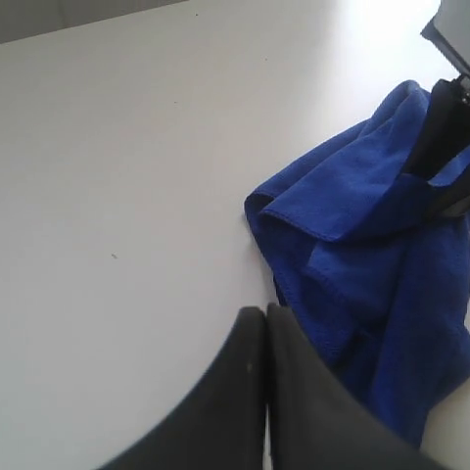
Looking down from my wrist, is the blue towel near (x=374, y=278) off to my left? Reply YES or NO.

NO

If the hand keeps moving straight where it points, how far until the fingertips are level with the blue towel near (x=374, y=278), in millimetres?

roughly 179mm

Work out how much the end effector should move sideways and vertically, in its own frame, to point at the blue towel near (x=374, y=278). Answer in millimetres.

right by 74mm, down by 79mm

